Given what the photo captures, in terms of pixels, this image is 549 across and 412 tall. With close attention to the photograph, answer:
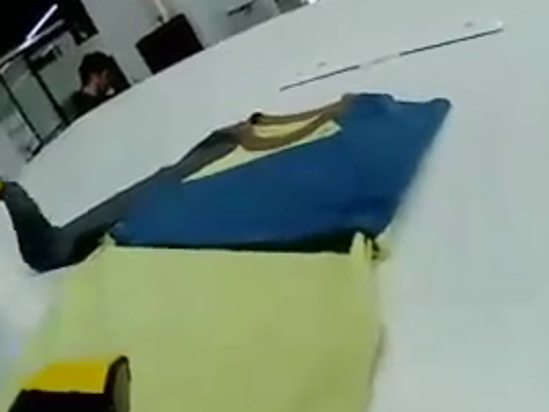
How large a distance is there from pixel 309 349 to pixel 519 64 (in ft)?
0.929

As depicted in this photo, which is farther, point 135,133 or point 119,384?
point 135,133

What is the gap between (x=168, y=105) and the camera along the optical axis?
851mm

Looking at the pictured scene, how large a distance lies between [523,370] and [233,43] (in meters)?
1.096

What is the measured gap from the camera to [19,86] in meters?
4.890

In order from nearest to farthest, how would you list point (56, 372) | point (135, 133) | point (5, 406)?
point (56, 372) → point (5, 406) → point (135, 133)

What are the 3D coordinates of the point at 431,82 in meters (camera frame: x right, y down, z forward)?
(0.138, -0.109, 0.353)

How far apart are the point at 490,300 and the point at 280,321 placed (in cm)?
10.6

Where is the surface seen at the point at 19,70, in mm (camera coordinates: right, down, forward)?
(-3497, -1680, 4853)

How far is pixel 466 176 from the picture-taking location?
0.234 meters

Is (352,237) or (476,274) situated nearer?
(476,274)

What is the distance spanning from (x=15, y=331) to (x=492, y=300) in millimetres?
442

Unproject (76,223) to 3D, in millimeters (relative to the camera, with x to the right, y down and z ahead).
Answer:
(-271, 29, 545)

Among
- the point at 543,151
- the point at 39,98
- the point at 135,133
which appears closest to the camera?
the point at 543,151

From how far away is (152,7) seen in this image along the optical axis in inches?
100.46

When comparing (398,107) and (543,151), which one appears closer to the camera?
(543,151)

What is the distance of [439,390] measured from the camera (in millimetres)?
147

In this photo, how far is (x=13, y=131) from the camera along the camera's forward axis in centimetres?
496.9

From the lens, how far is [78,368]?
0.324 feet

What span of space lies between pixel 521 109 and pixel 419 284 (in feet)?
0.513

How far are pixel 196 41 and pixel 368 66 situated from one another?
7.549 ft

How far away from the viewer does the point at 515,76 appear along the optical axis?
290mm

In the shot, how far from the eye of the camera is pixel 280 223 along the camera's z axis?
0.284 m
